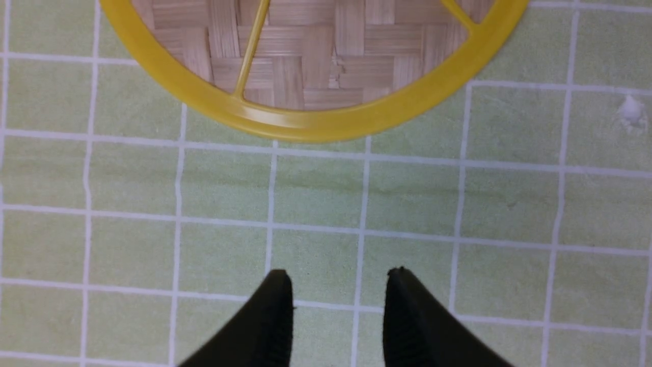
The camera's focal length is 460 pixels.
[INFO] camera depth of the spot at pixel 436,269: 23.4 cm.
[INFO] the spot at pixel 352,47 observed depth: 22.6 cm.
[INFO] camera-to-spot at pixel 171,35 distance: 21.8 cm.
[INFO] the spot at pixel 352,47 → the spot at pixel 171,35 length: 8.6 cm.
[INFO] the spot at pixel 325,190 observed depth: 23.3 cm.
[INFO] depth at the spot at pixel 71,261: 24.0 cm.
[INFO] distance camera to the spot at pixel 86,197: 23.8 cm.
[INFO] the spot at pixel 124,276 distance from lens: 23.9 cm.
